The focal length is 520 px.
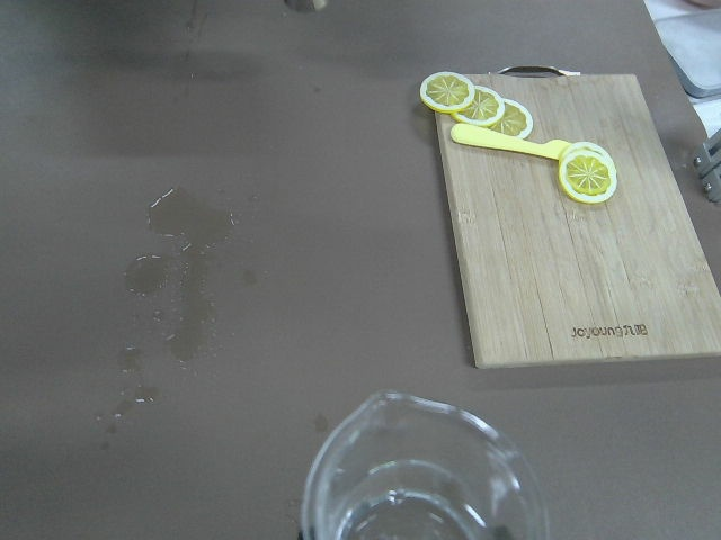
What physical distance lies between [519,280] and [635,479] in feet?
0.614

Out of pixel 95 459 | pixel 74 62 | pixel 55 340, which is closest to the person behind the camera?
pixel 95 459

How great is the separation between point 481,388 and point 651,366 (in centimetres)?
15.9

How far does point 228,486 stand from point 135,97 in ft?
1.331

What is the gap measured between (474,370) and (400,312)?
8.2 cm

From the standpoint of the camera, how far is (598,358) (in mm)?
448

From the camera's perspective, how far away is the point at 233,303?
463 millimetres

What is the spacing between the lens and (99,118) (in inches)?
21.16

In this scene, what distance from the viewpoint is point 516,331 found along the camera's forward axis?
45.3 centimetres

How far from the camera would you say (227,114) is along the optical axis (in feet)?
1.812

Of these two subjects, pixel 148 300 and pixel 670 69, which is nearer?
pixel 148 300

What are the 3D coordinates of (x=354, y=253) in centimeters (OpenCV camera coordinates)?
(-0.7, -1.4, 49.3)

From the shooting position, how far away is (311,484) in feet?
1.319

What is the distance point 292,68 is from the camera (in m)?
0.588

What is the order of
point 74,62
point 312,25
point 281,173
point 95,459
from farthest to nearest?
point 312,25
point 74,62
point 281,173
point 95,459

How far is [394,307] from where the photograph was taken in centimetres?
47.3

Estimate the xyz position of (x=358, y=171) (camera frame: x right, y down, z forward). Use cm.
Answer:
(-0.3, -9.9, 53.3)

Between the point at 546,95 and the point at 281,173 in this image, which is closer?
the point at 281,173

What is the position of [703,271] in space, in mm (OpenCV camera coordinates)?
(324, 3, 493)

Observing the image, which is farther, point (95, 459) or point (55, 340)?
point (55, 340)

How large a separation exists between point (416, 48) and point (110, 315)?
44.2cm

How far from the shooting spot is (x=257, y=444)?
0.414 metres

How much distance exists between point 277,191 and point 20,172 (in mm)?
248
